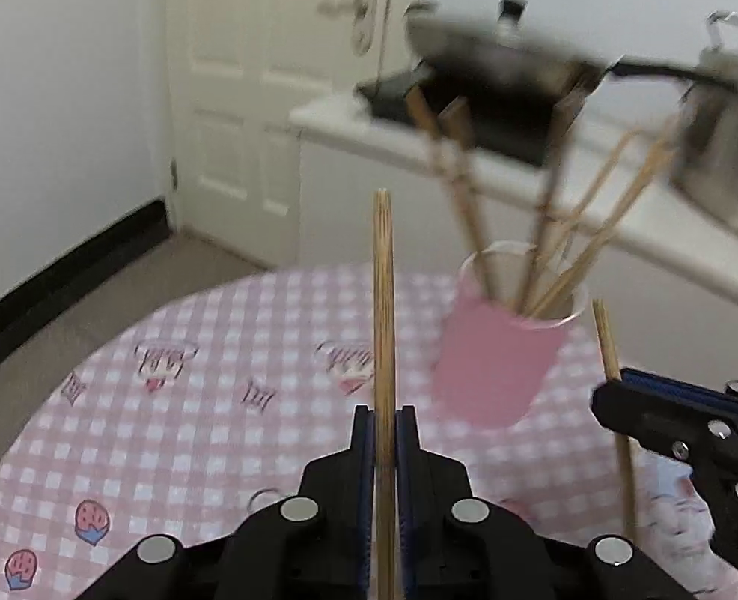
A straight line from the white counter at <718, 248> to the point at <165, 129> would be 163.0 cm long.
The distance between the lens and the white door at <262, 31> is 107.7 cm.
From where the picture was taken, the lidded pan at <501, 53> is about 50.6 cm away.
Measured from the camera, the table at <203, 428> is 29.9 cm away.
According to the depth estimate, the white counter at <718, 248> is 44.9 cm from the camera.
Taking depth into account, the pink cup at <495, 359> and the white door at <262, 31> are 116.5 cm apart.
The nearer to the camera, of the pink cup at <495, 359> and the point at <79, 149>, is the pink cup at <495, 359>.
